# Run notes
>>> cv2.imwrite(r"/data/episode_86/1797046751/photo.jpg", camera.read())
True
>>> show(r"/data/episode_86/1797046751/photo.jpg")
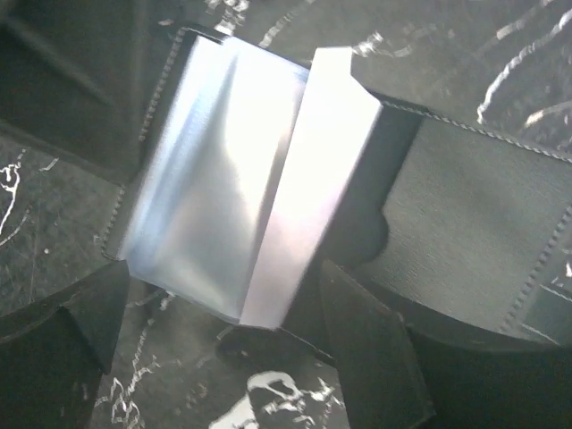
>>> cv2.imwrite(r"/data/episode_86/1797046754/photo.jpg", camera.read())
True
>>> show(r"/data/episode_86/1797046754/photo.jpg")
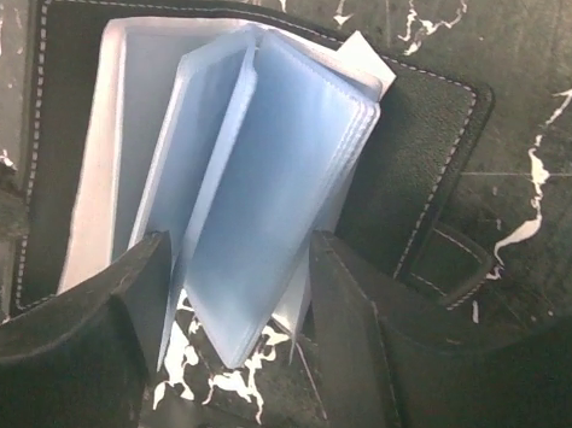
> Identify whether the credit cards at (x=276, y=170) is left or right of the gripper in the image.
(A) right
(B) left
A
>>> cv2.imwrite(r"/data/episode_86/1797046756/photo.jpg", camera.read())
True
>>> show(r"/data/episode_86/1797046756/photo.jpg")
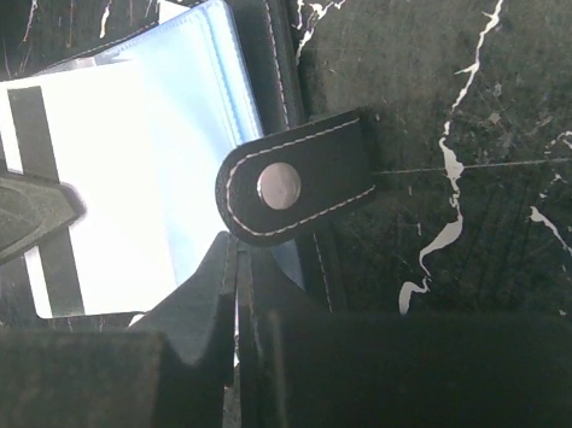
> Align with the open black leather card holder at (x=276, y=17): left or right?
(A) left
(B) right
B
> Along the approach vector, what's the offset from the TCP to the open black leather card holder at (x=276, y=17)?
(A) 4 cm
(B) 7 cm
A
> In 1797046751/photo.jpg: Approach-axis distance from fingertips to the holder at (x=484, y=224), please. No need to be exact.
1 cm
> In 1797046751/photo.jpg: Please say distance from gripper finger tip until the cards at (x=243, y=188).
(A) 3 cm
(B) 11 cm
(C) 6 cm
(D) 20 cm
A
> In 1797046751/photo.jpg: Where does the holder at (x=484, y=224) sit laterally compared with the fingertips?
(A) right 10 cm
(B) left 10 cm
A
